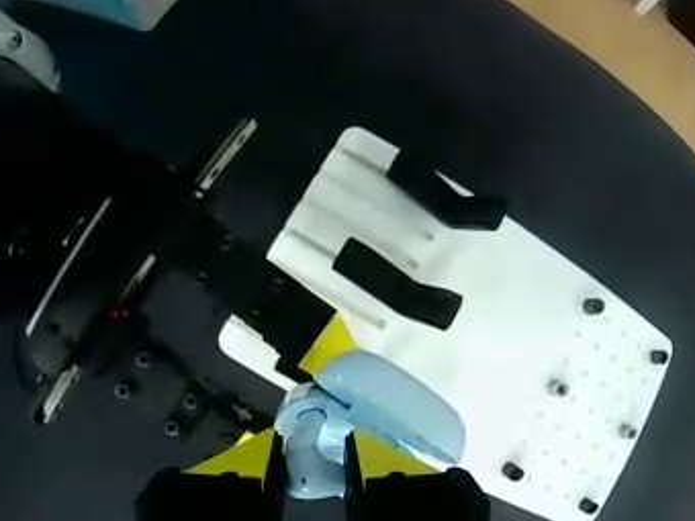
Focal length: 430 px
I want to know how far the point at column 524, row 144 is from the camera.
Answer:
Somewhere near 28.0 cm.
Estimate depth: the point at column 413, row 184.
Answer:
Roughly 23.8 cm from the viewpoint.
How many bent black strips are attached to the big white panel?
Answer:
There are two bent black strips on it.
the depth at the spot at column 391, row 399?
Answer:
Looks like 11.5 cm.
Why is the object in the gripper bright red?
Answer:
It's actually light blue.
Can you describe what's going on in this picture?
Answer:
A gripper with yellow and black parts is at the bottom of the view, with a smooth, pale blue object at its tips. Behind it, a white panel with black fittings lies on a dark surface, next to a black mechanical assembly with metal strips and screws. A bit of tan surface shows in the top right corner.
Depth estimate for the point at column 187, row 370, please.
Answer:
Maybe 13.2 cm.
